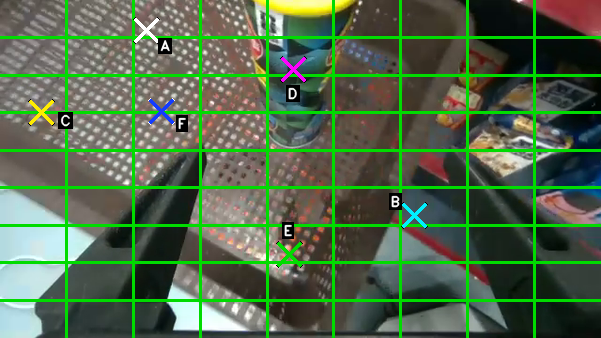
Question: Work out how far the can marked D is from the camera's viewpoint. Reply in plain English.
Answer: It's about 240 mm away.

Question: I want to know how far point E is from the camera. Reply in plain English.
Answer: It's 354 mm away.

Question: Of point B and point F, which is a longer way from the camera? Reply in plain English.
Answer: Point B is further.

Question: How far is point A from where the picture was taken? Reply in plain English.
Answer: Its depth is about 397 mm.

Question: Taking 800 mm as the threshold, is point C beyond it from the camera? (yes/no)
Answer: No

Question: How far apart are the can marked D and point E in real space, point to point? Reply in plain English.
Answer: approx 207 mm

